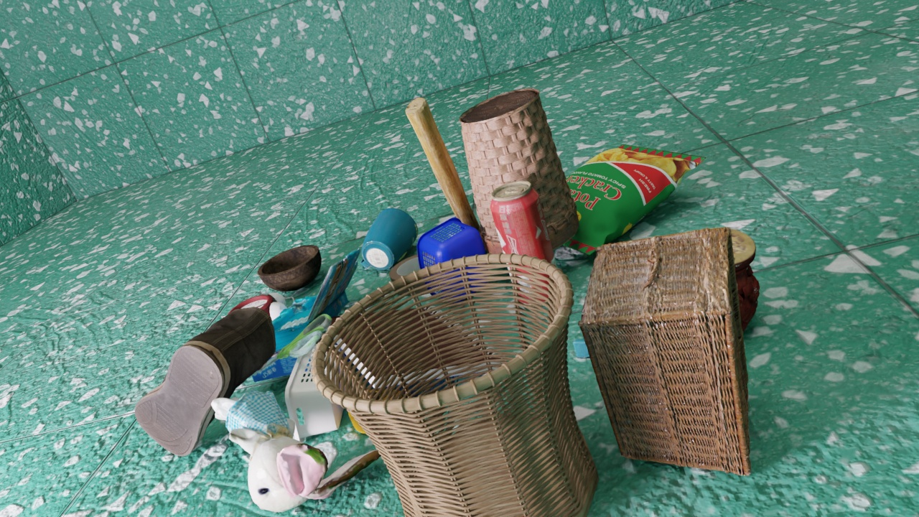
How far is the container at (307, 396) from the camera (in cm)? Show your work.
Edge pixels: (298, 357), (321, 434)
Actual size ≈ 10.0 cm
Apparent size = √((321 − 298)² + (434 − 357)²) = 80 px
Focal length ≈ 660 px
Depth = focal length × actual size ÷ apparent size = 660 × 10.0 ÷ 80 = 82.5 cm
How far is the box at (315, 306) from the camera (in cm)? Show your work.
Edge pixels: (275, 337), (358, 260)
Actual size ≈ 17.3 cm
Apparent size = √((358 − 275)² + (337 − 260)²) = 113 px
Depth = focal length × actual size ÷ apparent size = 660 × 17.3 ÷ 113 = 101.0 cm
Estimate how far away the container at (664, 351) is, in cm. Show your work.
Edge pixels: (652, 236), (680, 465)
Actual size ≈ 20.1 cm
Apparent size = √((680 − 652)² + (465 − 236)²) = 231 px
Depth = focal length × actual size ÷ apparent size = 660 × 20.1 ÷ 231 = 57.4 cm
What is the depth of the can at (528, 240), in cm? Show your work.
Edge pixels: (511, 181), (542, 298)
Actual size ≈ 16.5 cm
Apparent size = √((542 − 511)² + (298 − 181)²) = 121 px
Depth = focal length × actual size ÷ apparent size = 660 × 16.5 ÷ 121 = 90.0 cm
